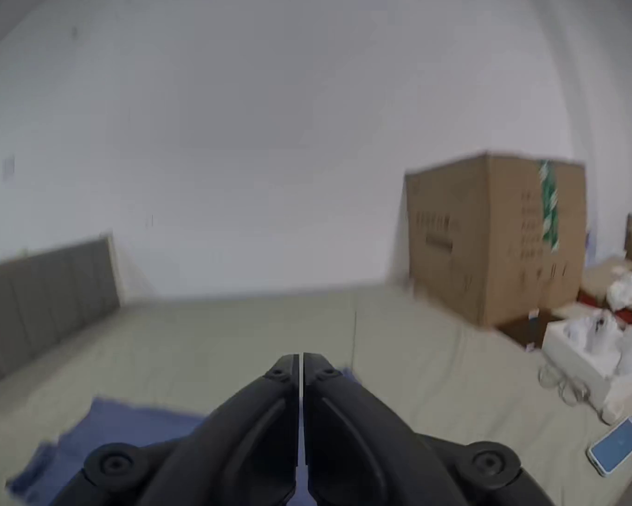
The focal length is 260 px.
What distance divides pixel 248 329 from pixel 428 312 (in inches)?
23.65

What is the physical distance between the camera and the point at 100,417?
0.36m

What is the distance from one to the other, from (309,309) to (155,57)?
57.81 inches

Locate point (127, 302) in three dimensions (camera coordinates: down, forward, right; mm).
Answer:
(265, 1118, -973)

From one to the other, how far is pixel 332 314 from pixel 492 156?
69.8 cm

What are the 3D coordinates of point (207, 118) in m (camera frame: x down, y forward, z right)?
(-0.625, 1.048, -0.497)

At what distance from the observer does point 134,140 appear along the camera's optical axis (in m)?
1.03

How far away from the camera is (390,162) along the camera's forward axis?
1146 millimetres

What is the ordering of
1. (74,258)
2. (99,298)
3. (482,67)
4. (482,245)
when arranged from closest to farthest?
(482,245)
(74,258)
(99,298)
(482,67)

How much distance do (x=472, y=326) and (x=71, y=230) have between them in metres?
1.97

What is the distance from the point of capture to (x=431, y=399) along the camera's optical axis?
441 mm

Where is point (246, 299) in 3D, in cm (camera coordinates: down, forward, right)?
(20.0, 109.6, -29.9)

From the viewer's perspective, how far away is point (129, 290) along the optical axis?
117.7cm

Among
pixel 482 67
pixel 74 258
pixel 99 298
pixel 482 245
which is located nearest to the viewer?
pixel 482 245

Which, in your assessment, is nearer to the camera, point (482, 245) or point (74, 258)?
point (482, 245)

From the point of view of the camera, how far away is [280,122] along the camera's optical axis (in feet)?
3.54

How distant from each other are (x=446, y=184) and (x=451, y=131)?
535 mm

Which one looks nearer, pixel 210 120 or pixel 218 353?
pixel 218 353

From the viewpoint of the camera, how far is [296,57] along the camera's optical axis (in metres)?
1.01

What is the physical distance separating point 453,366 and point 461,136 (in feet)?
3.68

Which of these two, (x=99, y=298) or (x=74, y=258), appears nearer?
(x=74, y=258)

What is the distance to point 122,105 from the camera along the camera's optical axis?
38.79 inches

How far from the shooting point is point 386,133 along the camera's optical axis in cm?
111.7
